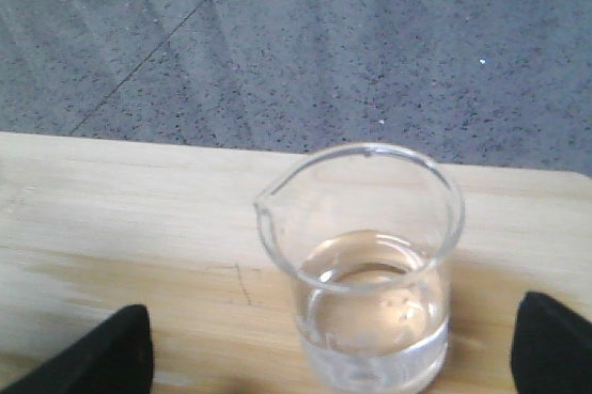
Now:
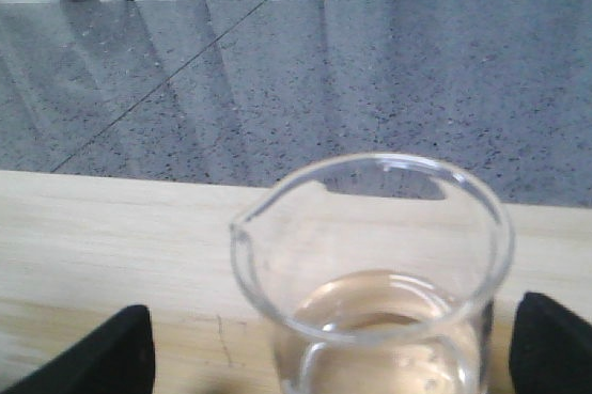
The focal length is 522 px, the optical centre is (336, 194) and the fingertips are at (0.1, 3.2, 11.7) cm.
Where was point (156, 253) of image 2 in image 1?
[179, 211]
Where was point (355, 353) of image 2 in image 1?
[350, 297]
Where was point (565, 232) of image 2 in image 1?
[525, 191]
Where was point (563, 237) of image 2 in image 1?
[522, 195]
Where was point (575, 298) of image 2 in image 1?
[526, 247]
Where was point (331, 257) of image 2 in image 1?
[329, 221]
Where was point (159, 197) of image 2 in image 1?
[176, 159]
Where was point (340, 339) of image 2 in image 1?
[340, 290]
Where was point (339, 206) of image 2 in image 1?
[335, 182]
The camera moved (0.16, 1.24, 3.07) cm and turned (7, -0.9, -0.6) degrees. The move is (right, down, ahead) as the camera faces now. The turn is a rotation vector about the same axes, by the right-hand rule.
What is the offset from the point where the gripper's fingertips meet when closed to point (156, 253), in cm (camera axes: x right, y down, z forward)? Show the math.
In image 1: (179, 211)
Lens distortion: small
Without the rotation = (179, 211) rotated by (-7, 0.9, 0.6) degrees = (186, 274)
Parallax in x = 186 - 156 = 30 px
Pixels from centre = 186 - 336 = -150 px
Depth = (focal length * move right - pixels from centre * move ahead) / parallax = (522 * 0.16 - (-150) * 3.07) / 30 = (83.52 - (-460.5)) / 30 = 544.02 / 30 = 18.1 cm
Right of the camera = (x - centre x) * depth / focal length = (156 - 336) * 18.1 / 522 = -6.2 cm
Down from the camera = (y - centre y) * depth / focal length = (253 - 194) * 18.1 / 522 = 2.0 cm
From the fingertips = (right, down, depth) - fingertips = (-6.2, 2.0, 18.1) - (0.1, 3.2, 11.7) = (-6.3, -1.2, 6.4) cm
Between the fingers? no
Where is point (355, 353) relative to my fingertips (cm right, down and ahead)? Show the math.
In image 1: (350, 297)
Lens distortion: small, but the parallax is too slight for a reliable depth
Depth ~ 10.4 cm
Right of the camera = (x - centre x) * depth / focal length = (355 - 336) * 10.4 / 522 = 0.4 cm
Down from the camera = (y - centre y) * depth / focal length = (353 - 194) * 10.4 / 522 = 3.2 cm
From the fingertips = (right, down, depth) - fingertips = (0.4, 3.2, 10.4) - (0.1, 3.2, 11.7) = (0.3, 0.0, -1.3) cm
Between the fingers? yes
